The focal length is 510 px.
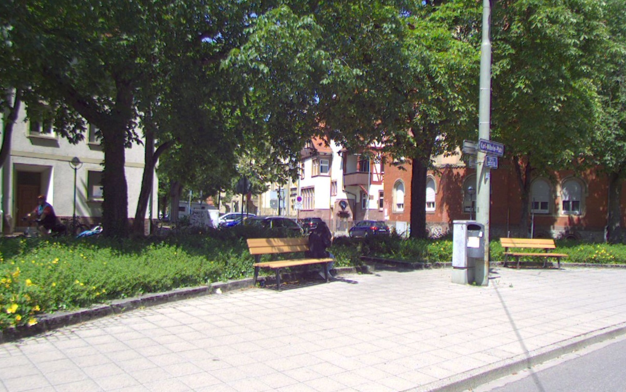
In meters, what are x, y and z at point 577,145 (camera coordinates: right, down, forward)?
(8.16, -1.46, 16.47)

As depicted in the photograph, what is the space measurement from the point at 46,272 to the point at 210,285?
2.67 meters

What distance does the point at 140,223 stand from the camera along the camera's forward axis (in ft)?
83.0

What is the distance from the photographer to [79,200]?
26.7 metres

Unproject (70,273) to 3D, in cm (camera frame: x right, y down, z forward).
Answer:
(-300, 93, 613)

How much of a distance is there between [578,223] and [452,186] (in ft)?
28.7

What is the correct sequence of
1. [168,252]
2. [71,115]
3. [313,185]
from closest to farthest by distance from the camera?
[168,252], [71,115], [313,185]

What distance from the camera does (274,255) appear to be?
10124 mm

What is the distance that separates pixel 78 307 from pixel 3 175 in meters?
21.9

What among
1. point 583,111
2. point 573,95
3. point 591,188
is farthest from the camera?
point 591,188

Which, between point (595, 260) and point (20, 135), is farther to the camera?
point (20, 135)

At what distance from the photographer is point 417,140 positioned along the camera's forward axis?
18.0m

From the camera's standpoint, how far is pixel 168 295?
279 inches

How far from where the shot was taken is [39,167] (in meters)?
25.5

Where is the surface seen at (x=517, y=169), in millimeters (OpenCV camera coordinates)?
(14271, -1735, 36868)

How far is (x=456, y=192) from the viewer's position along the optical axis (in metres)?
36.6

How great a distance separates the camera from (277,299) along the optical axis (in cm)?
770

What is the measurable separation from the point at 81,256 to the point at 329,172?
180ft

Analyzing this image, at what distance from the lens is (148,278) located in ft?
23.2

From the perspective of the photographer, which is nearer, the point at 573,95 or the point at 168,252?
the point at 168,252

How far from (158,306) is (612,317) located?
685 centimetres

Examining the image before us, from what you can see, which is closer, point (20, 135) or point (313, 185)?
point (20, 135)

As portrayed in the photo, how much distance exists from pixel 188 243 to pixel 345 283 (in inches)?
132
